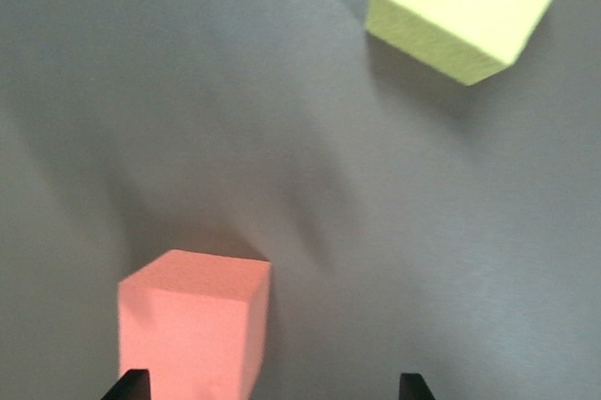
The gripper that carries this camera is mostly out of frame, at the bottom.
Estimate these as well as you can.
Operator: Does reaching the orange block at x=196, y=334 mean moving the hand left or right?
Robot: left
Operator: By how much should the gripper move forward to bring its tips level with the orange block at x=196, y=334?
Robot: approx. 27 millimetres
